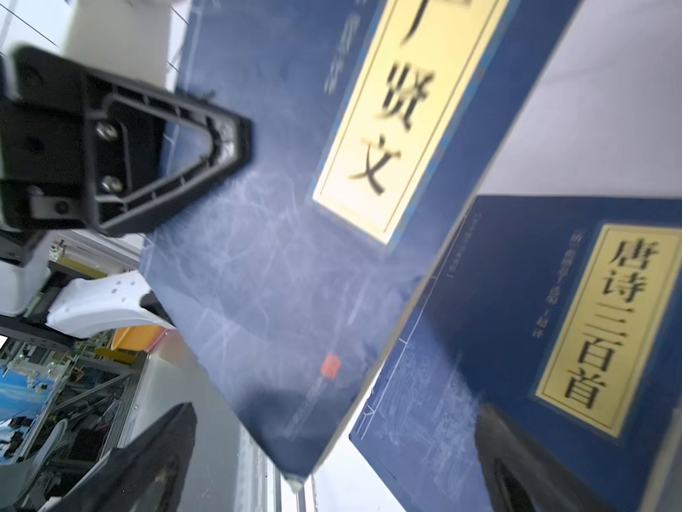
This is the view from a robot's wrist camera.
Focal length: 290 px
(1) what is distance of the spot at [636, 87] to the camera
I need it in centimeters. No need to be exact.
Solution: Around 20 centimeters
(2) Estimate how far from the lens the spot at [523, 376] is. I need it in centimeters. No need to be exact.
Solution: Around 15 centimeters
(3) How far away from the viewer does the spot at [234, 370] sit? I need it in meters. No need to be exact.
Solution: Around 0.11 meters
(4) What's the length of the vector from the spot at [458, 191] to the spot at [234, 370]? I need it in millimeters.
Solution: Around 95 millimeters
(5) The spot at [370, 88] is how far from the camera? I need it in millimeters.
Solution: Around 81 millimeters
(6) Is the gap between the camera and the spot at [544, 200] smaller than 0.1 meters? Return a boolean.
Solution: False
